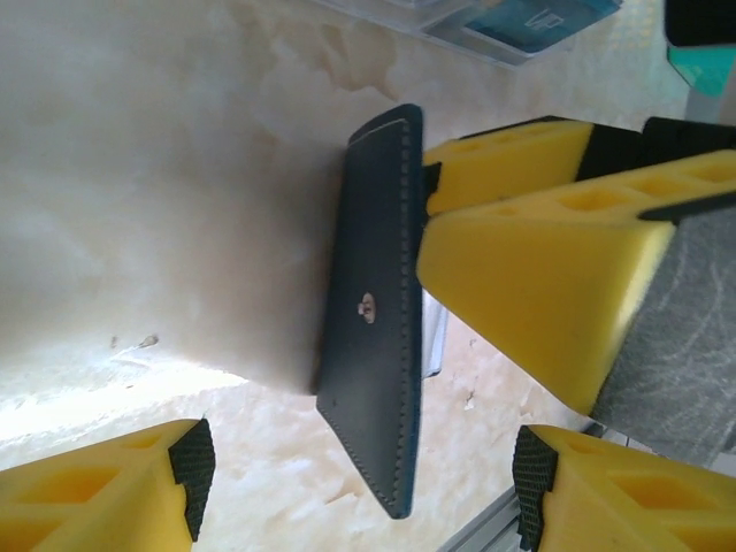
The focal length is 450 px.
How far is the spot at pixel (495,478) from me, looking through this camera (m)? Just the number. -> 0.354
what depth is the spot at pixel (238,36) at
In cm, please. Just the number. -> 13.6
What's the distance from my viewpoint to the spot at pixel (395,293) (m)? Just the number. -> 0.121
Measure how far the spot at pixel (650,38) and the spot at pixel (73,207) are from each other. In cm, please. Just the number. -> 50.5
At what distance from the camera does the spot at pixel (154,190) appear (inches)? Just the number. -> 5.0
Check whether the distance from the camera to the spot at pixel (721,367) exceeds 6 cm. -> Yep.
